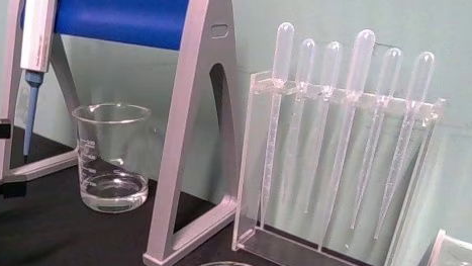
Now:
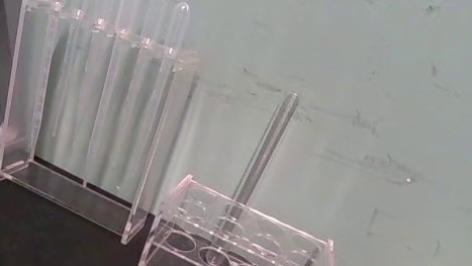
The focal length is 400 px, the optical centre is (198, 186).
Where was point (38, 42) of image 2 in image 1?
[262, 119]
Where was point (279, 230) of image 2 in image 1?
out of view
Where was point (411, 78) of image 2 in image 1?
out of view
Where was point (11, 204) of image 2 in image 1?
out of view
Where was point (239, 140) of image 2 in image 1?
out of view
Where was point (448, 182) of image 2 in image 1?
out of view
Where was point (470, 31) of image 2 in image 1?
out of view
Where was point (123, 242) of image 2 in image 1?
out of view
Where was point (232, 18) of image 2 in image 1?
out of view
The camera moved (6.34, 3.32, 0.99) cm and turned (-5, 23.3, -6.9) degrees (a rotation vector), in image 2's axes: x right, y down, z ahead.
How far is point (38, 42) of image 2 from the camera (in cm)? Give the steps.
In image 1: (262, 119)
Lens distortion: small
Corrected for the turn = (262, 119) rotated by (5, -23.3, 6.9) degrees = (107, 79)
Disparity in x = 107 - 38 = 69 px
Pixels from centre = 107 - 198 = -91 px
Depth = (focal length * move right - pixels from centre * move ahead) / disparity = (400 * 6.34 - (-91) * 0.99) / 69 = (2536 - (-90.09)) / 69 = 2626.09 / 69 = 38.1 cm
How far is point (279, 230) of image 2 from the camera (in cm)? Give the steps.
In image 1: out of view, so can't triangulate
Depth by eye ≈ 40.6 cm
